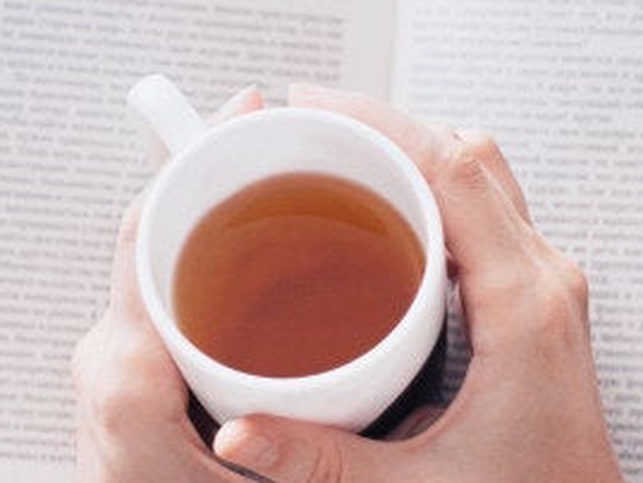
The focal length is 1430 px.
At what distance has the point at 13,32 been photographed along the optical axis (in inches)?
23.0

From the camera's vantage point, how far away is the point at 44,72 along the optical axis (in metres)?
0.58

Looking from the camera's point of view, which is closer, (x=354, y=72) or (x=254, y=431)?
(x=254, y=431)

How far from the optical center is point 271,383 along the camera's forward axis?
15.9 inches

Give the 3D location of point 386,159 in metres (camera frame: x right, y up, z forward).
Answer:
(0.02, 0.02, 0.43)

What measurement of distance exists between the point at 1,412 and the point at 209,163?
0.20 metres

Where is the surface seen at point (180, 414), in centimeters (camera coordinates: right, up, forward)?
(-5, -6, 48)

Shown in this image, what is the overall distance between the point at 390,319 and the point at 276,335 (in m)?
0.04

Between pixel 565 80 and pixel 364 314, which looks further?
pixel 565 80

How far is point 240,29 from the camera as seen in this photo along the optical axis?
0.59 metres

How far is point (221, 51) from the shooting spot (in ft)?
1.92

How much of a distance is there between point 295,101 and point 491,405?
123mm

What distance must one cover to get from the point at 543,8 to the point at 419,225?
170 millimetres

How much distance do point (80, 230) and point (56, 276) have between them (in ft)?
0.07

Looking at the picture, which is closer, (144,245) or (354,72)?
(144,245)

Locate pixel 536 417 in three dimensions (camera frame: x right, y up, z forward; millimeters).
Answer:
(71, -58, 476)

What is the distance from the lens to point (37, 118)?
583mm

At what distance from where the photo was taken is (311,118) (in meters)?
0.43

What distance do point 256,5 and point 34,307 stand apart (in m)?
0.15

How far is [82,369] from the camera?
51 cm

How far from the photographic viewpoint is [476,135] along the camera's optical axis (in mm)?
507
